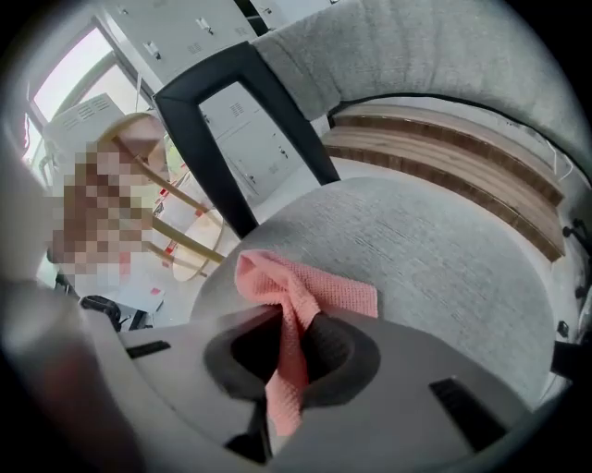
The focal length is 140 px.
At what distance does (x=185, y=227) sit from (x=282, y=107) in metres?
1.191

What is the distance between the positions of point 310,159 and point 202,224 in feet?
2.411

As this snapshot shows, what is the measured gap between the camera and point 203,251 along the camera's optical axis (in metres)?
0.436

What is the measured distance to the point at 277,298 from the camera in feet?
0.329

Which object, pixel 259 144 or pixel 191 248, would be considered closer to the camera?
pixel 191 248

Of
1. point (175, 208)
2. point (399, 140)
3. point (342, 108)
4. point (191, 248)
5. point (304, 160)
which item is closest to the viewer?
point (304, 160)

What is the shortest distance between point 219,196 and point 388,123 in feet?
3.797

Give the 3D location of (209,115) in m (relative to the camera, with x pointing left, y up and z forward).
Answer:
(0.470, 0.648, 0.548)

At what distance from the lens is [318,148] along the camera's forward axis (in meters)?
0.182

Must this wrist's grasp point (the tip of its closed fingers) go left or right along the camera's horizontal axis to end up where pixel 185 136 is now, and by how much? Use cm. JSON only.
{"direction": "left", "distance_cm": 10.2}

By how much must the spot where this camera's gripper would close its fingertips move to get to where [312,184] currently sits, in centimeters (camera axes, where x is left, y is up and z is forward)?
(-11.3, 38.5, 77.5)

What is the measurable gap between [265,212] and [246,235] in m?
0.743

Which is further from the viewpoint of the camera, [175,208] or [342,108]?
[342,108]

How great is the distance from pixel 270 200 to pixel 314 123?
2.355 feet

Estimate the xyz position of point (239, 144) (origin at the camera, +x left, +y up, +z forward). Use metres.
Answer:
(0.333, 0.530, 0.703)

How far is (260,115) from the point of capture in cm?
68.3

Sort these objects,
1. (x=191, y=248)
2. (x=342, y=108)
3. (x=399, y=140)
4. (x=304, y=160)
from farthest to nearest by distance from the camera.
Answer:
(x=342, y=108)
(x=399, y=140)
(x=191, y=248)
(x=304, y=160)

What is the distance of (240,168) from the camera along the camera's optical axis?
0.784 meters

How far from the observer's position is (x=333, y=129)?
0.999 meters

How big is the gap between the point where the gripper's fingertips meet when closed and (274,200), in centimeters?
90.5

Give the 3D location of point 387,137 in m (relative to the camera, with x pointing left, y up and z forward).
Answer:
(-0.588, 0.632, 0.698)

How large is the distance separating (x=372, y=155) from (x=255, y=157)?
715mm

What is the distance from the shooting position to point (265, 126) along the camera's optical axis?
2.390ft

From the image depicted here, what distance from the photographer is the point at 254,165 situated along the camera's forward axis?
0.823m

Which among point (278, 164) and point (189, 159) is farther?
point (278, 164)

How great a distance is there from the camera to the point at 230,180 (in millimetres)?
153
